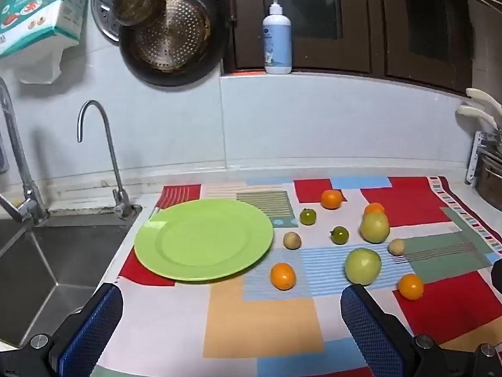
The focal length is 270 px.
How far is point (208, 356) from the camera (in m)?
0.25
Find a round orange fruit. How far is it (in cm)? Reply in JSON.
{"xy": [331, 198], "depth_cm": 47.7}
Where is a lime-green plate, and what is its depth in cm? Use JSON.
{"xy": [202, 239], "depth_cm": 42.4}
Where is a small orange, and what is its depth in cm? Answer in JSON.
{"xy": [283, 278], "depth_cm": 31.4}
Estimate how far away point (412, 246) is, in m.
0.37
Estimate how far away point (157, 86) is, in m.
0.51
